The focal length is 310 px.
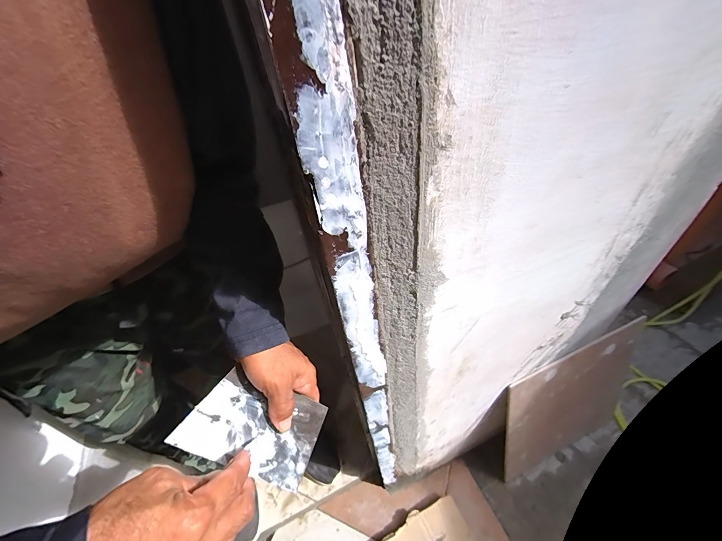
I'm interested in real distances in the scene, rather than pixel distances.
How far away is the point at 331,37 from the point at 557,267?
38.3 cm

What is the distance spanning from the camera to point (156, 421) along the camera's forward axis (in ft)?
2.036

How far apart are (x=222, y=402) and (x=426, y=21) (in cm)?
35.5

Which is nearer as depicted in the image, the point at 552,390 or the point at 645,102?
the point at 645,102

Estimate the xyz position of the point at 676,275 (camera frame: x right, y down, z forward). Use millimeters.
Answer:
(1433, 23, 1389)

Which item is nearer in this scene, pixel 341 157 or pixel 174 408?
pixel 341 157

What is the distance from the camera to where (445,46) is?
0.164 meters

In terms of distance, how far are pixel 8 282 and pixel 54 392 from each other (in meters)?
0.386

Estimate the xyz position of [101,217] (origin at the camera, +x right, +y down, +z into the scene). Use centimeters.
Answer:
(-18.2, -3.8, 21.4)

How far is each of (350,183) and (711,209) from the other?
5.203ft

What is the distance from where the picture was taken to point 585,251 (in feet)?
1.314

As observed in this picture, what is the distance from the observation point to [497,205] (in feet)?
0.875

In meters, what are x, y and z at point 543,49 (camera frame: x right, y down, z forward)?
(0.116, -0.141, 0.194)

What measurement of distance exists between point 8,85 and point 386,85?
18.3cm

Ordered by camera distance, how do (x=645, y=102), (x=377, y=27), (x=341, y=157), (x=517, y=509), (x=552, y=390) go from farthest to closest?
(x=517, y=509) > (x=552, y=390) > (x=645, y=102) > (x=341, y=157) > (x=377, y=27)

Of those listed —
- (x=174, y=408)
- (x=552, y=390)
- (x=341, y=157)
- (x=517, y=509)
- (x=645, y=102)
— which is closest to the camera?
(x=341, y=157)

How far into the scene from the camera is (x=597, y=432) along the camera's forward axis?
96.0 cm

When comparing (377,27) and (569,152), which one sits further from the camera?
(569,152)

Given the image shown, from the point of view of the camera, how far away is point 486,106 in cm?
19.8

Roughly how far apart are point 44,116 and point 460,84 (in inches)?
8.95

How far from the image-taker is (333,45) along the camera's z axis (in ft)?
0.502

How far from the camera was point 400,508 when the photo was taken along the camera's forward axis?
845mm

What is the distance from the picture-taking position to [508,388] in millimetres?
653
